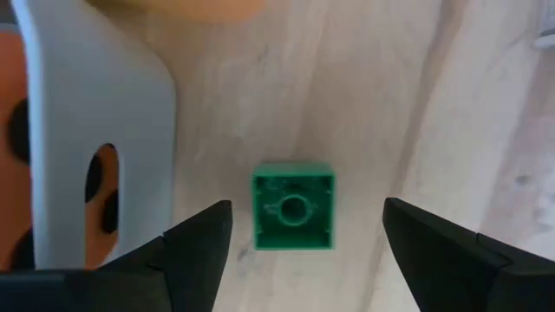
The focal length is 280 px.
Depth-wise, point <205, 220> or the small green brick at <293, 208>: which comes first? Point <205, 220> is closest.
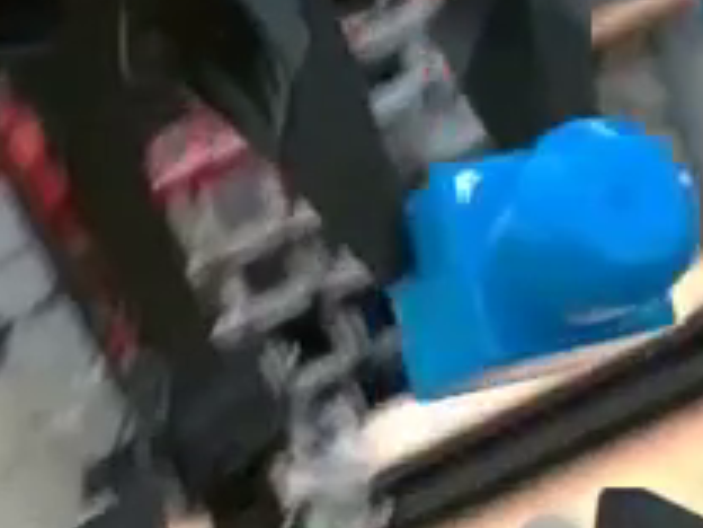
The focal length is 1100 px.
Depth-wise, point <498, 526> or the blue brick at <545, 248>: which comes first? The blue brick at <545, 248> is closest.
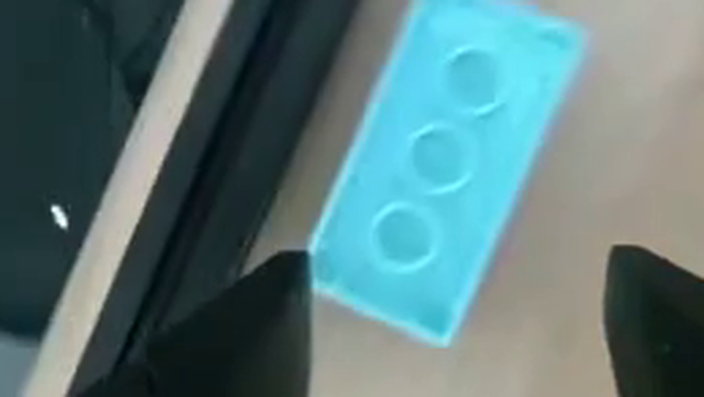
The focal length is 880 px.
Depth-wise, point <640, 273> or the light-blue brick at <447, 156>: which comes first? Point <640, 273> is closest.
